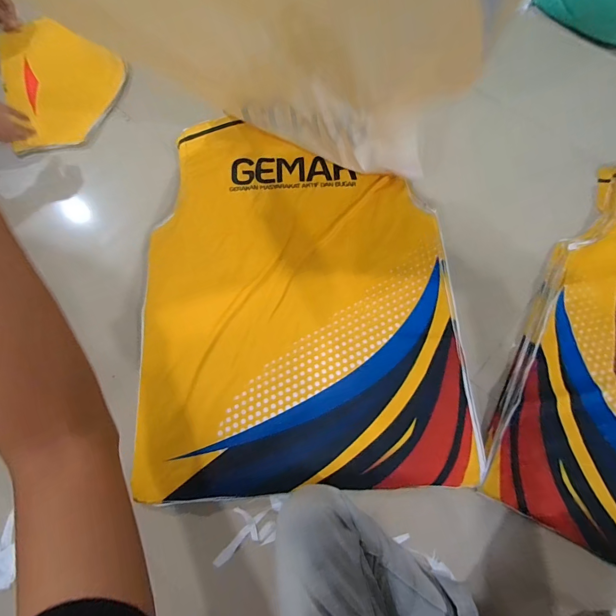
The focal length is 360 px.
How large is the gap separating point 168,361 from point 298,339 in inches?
9.36

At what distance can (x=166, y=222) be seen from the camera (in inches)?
28.54

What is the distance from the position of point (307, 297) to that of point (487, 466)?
429 mm

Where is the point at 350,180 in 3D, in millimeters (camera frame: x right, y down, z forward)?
(90, -271, 771)

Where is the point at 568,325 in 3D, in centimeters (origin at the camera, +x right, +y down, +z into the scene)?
(48.1, 3.4, 67.6)

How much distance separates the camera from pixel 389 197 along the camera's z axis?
75.6 cm

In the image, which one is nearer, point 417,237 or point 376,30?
point 376,30

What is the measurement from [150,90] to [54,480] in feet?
3.095

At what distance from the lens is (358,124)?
68.1 cm

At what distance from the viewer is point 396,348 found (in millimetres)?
658

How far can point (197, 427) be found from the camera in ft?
1.982

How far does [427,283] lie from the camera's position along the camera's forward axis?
0.698 meters

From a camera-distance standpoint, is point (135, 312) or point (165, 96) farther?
point (165, 96)

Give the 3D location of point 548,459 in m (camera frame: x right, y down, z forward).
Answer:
(0.407, 0.257, 0.610)

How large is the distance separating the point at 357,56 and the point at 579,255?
0.548m

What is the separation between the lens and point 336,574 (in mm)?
464

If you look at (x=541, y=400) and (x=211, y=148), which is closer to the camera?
(x=541, y=400)

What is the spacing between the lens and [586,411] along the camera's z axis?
24.52 inches

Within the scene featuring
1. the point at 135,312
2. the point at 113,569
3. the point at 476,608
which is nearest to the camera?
the point at 113,569

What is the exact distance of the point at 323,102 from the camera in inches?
25.19

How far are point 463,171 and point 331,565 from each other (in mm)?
757

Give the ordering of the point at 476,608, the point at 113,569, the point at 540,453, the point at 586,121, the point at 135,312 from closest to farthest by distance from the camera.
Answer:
the point at 113,569 < the point at 476,608 < the point at 540,453 < the point at 135,312 < the point at 586,121

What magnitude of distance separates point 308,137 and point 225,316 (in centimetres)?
40.1
